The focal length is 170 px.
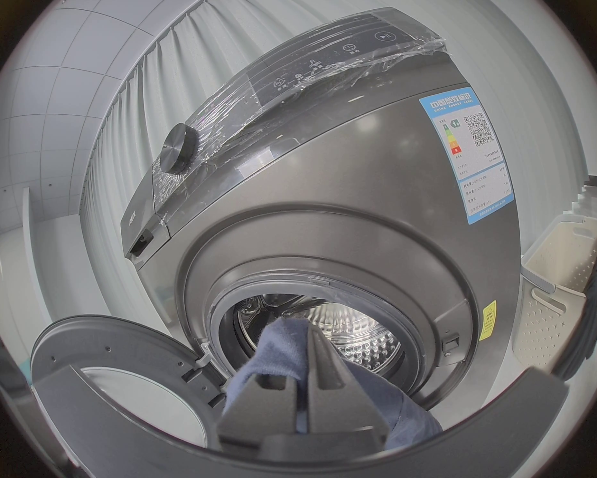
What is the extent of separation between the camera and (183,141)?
0.451ft

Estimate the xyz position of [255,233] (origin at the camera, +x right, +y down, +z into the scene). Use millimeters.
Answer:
(-44, -6, 166)

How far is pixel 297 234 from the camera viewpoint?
15.4cm

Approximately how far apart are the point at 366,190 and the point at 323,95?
0.084m

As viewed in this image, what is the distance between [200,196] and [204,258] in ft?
0.263

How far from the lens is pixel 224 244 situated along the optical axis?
0.182m

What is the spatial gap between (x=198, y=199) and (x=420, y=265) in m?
0.231

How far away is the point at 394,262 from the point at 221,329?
0.861 feet

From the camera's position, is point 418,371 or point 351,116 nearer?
point 351,116

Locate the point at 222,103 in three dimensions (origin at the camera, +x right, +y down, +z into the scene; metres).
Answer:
(-0.080, -0.141, 0.135)

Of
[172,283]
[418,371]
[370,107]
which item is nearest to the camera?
[370,107]

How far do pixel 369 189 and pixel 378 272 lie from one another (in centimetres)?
7.4

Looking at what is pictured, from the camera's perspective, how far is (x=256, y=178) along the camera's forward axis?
14.2 cm

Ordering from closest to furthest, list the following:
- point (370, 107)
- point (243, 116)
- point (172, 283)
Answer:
point (370, 107)
point (243, 116)
point (172, 283)

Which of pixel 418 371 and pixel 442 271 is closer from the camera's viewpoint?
pixel 442 271

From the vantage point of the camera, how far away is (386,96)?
96mm

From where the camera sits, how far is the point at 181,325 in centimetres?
25.8

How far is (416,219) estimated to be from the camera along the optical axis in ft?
0.382

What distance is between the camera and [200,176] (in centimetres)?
15.4

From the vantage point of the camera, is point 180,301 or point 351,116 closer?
point 351,116

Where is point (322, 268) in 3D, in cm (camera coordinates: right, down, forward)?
(2.3, 2.8, 15.9)

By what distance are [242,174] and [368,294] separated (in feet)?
0.535

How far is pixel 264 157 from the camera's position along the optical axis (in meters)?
0.135
